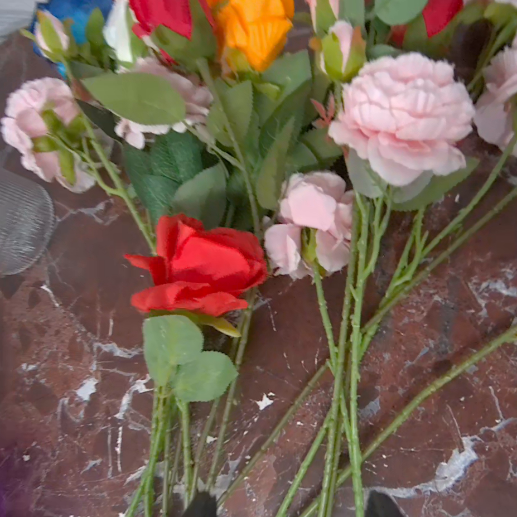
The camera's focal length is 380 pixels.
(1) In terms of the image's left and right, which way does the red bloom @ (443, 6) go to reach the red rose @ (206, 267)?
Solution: left
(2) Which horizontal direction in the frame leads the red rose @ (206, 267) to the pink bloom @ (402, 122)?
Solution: right
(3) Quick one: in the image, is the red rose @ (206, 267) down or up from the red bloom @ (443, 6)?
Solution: down
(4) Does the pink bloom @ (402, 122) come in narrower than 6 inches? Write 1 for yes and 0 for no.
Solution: 1
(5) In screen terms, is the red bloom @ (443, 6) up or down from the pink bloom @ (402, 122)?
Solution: up
